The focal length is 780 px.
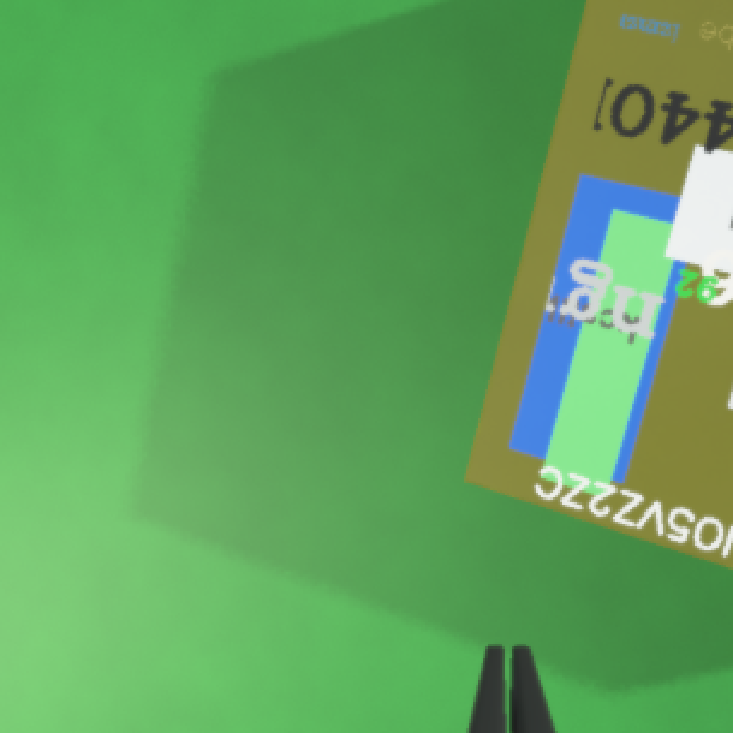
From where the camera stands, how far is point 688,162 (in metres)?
0.135

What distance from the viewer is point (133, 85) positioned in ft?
0.890

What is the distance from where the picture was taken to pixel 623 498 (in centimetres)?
14.7

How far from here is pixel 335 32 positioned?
0.795 ft

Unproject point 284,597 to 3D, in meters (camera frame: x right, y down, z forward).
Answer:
(-0.026, 0.078, 0.274)

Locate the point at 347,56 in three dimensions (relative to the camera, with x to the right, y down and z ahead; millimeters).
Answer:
(-5, -97, 242)

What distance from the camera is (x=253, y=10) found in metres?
0.252

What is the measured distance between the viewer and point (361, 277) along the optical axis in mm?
249

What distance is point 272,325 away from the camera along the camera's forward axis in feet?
0.862

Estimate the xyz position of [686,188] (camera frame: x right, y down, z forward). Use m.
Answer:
(0.059, -0.033, 0.135)

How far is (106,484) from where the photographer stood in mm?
295

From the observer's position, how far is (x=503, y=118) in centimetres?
22.6
